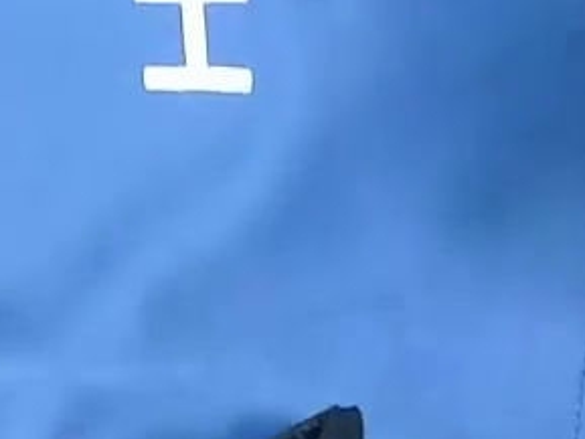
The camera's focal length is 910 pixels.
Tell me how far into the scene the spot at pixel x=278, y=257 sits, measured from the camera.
15 cm

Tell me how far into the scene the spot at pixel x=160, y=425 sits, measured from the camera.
16 cm

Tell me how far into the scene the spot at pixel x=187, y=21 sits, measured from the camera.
15 cm

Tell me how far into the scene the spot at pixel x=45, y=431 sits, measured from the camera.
17 cm

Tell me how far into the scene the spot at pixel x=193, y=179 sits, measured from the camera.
16 cm

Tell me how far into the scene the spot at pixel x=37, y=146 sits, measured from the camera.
16 cm

